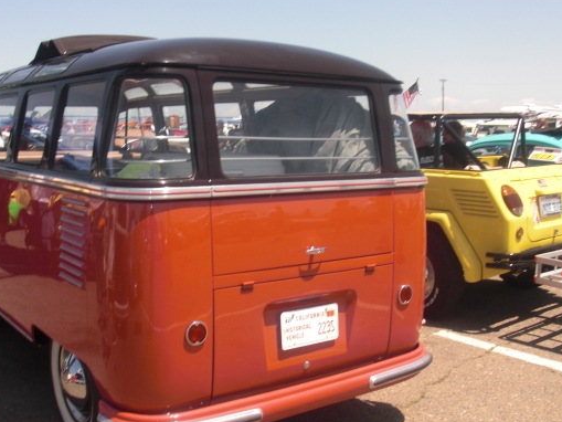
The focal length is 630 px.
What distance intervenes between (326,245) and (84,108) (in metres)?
1.44

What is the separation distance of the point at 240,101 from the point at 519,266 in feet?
10.6

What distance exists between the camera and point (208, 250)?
2.87 meters

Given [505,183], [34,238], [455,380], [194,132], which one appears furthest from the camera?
[505,183]

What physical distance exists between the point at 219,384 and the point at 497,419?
6.28ft

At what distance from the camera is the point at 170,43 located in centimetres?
301

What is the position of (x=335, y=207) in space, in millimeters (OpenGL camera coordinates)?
(282, 20, -3300)

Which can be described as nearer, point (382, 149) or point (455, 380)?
point (382, 149)

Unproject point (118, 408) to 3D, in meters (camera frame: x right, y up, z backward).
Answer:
(-0.76, -0.93, -2.93)

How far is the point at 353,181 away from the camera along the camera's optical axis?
336 cm

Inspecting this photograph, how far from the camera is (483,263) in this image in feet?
18.0

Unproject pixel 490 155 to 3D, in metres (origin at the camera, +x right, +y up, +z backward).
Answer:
(2.44, 0.65, -7.40)

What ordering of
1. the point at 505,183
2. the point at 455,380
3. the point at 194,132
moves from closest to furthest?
the point at 194,132, the point at 455,380, the point at 505,183

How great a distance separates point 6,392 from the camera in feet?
14.2

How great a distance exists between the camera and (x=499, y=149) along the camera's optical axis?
24.9 feet

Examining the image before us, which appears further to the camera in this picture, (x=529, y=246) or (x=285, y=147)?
(x=529, y=246)

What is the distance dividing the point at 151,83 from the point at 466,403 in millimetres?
2840

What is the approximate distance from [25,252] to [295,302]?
1.66 m

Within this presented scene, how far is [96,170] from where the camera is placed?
2.92 m

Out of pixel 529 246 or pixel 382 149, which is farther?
pixel 529 246

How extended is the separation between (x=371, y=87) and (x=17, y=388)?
10.4 ft

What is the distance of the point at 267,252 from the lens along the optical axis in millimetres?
3059

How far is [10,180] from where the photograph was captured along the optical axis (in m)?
3.96
